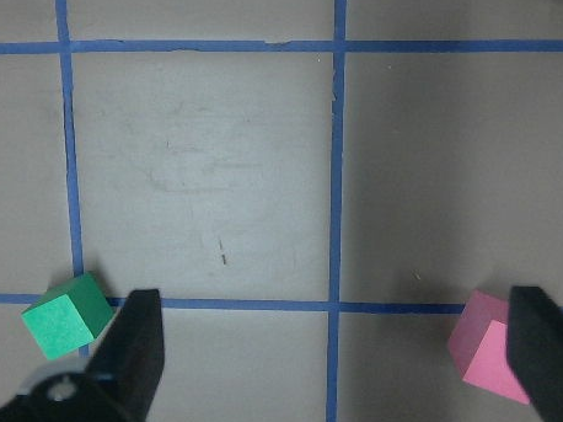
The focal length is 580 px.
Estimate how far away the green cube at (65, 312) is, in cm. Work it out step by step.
Actual span ≈ 5.8 cm
Opposite edges: (52, 288), (84, 343)
Span in the image = √((84 − 52)² + (343 − 288)²) = 64 px
Distance = focal length × actual span / span in the image = 580 × 5.8 / 64 = 52.6 cm
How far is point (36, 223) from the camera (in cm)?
53.4
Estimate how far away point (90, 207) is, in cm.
52.9
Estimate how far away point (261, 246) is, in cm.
52.8
